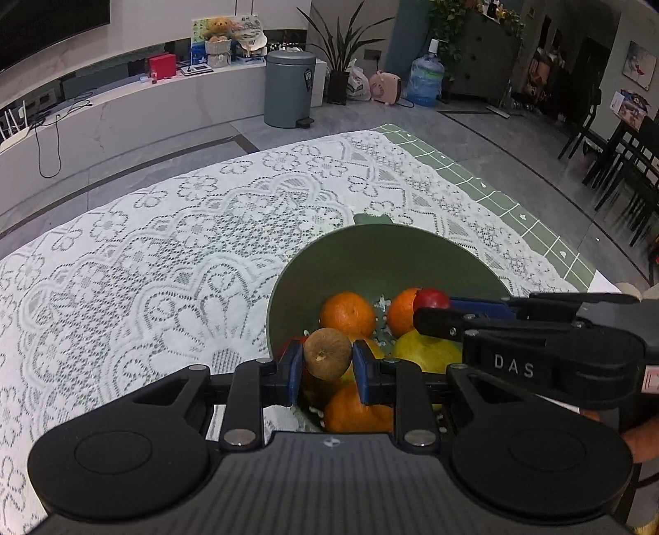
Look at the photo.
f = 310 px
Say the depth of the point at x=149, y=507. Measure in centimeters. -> I'd say 3.5 cm.
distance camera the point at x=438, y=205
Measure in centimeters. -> It's roughly 44.0 cm from the lens.
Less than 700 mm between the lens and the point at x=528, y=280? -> yes
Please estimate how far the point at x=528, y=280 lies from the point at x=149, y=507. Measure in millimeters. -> They're about 448 mm apart.
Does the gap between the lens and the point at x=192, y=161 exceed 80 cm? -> yes
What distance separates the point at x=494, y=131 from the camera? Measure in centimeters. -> Roughly 210.6 cm from the viewpoint.
